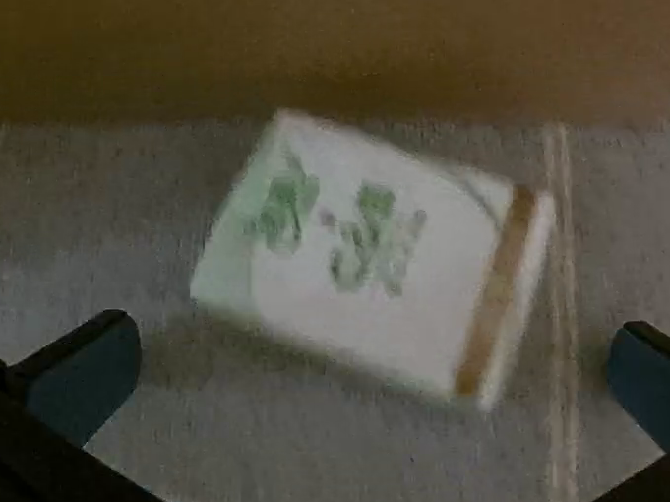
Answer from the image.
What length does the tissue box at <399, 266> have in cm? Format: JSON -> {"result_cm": 6.3}
